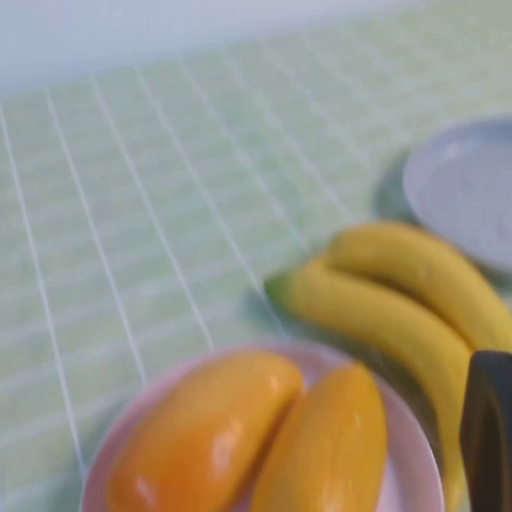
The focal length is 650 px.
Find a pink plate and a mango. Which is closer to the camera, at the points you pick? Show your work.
Pink plate: at (412, 490), depth ≈ 35.5 cm
Mango: at (192, 458), depth ≈ 31.4 cm
Depths: 31.4 < 35.5
Answer: mango
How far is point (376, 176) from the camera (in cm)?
56.3
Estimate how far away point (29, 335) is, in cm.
45.5
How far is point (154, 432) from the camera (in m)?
0.33
